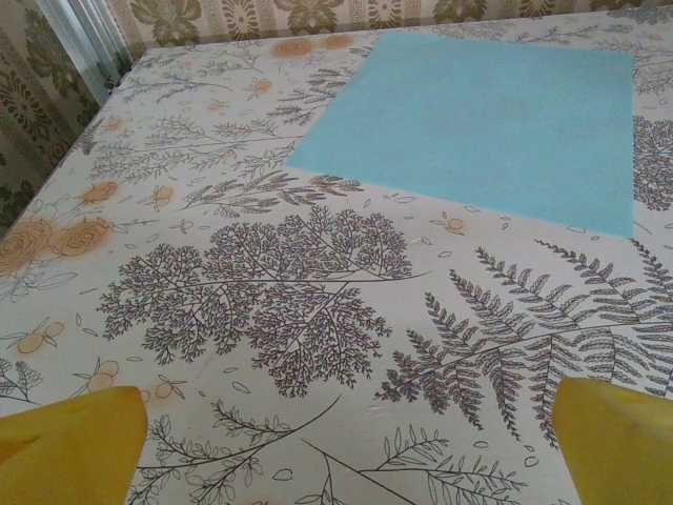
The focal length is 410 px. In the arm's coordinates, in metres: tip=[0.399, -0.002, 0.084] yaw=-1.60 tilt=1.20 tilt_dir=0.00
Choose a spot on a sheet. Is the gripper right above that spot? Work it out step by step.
Sheet: at (494, 121)
Spot straight below the gripper: (365, 480)
Gap right in the image ≈ 0.096 m
Gap up in the image ≈ 0.207 m
Image right, in the arm's axes = (cos(yaw), sin(yaw)) = (cos(-1.60), sin(-1.60)) = (-0.029, -1.000)
Image up, in the arm's axes = (-sin(yaw), cos(yaw)) = (1.000, -0.029)
Move = gap right × image right + gap up × image up = 0.096 × (-0.029, -1.000) + 0.207 × (1.000, -0.029) = (0.204, -0.102) m
New position = tip + move = (0.399, -0.002) + (0.204, -0.102) = (0.603, -0.104) m
Length of the move = √(0.204² + (-0.102)²) = 0.228 m
Lined up (within 0.02 m)? 0.228 ≥ 0.02, so no
